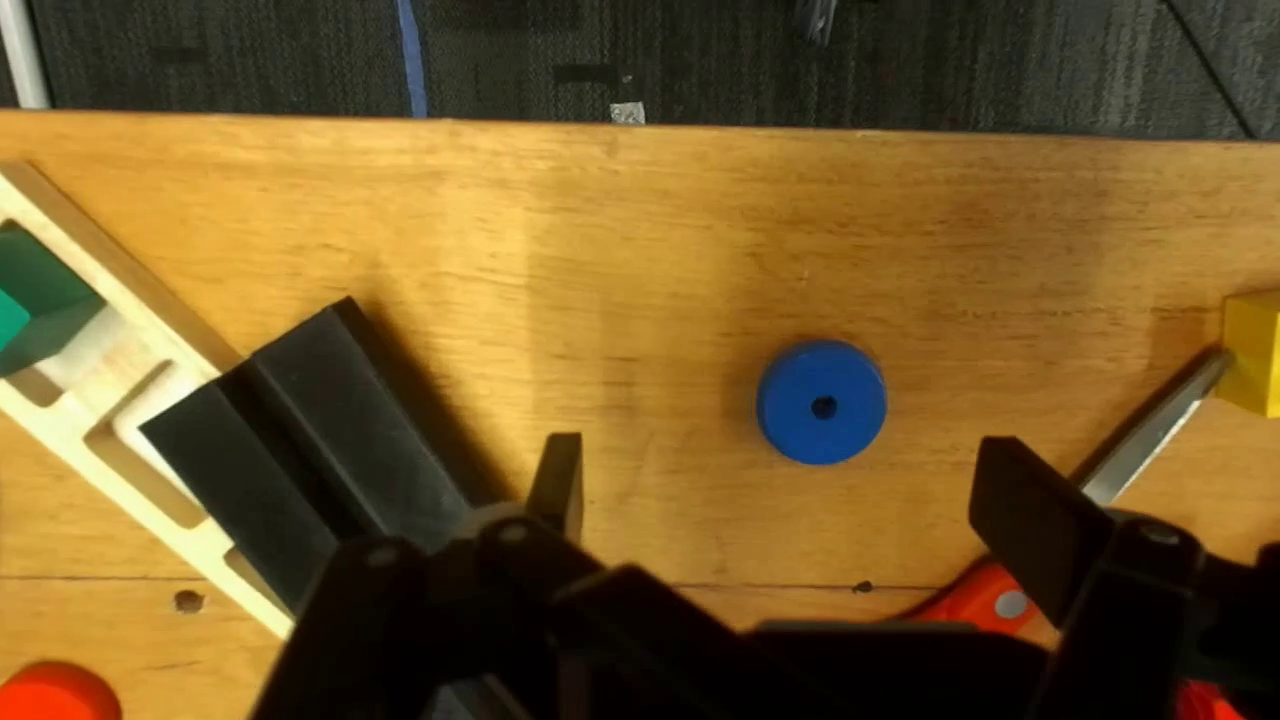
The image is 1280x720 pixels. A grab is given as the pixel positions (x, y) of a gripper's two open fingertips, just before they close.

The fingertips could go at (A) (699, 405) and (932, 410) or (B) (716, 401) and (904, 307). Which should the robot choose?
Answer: A

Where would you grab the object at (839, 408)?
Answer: [[732, 452], [906, 342]]

